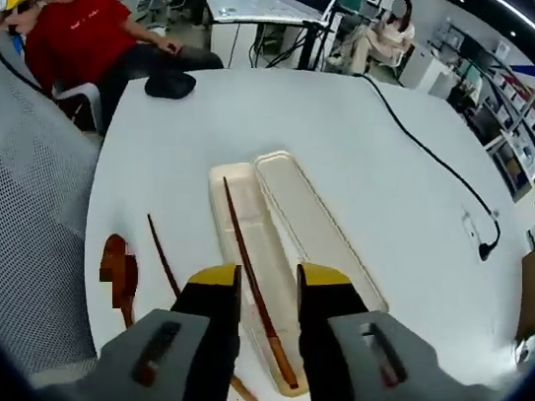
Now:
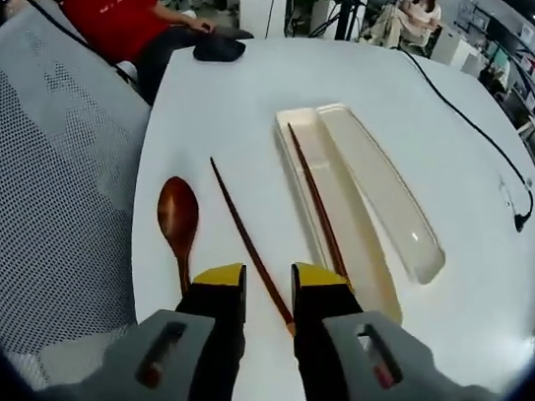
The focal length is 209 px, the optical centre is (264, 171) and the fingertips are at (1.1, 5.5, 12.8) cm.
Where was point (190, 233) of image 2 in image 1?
[131, 288]
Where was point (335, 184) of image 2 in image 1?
[266, 243]
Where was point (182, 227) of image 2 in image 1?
[123, 283]
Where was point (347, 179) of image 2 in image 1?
[276, 239]
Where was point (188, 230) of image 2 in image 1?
[129, 286]
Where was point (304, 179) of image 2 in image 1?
[234, 240]
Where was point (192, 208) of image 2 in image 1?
[131, 266]
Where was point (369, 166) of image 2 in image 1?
[306, 220]
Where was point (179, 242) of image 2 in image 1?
[122, 296]
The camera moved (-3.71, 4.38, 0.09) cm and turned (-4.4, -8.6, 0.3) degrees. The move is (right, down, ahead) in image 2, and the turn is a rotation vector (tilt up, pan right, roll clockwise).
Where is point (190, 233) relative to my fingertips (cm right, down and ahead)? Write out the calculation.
In image 1: (131, 288)
Lens distortion: too large to triangulate
Depth ≈ 16.4 cm
Right of the camera ≈ -6.3 cm
Down from the camera ≈ 5.2 cm
From the fingertips = (right, down, depth) - fingertips = (-6.3, 5.2, 16.4) - (1.1, 5.5, 12.8) = (-7.4, -0.3, 3.6) cm
Between the fingers? no
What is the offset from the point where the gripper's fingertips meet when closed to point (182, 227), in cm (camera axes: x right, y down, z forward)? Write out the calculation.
In image 1: (123, 283)
Lens distortion: too large to triangulate
Depth ≈ 16.4 cm
Right of the camera ≈ -7.0 cm
Down from the camera ≈ 4.7 cm
From the fingertips = (right, down, depth) - fingertips = (-7.0, 4.7, 16.4) - (1.1, 5.5, 12.8) = (-8.1, -0.8, 3.6) cm
Between the fingers? no
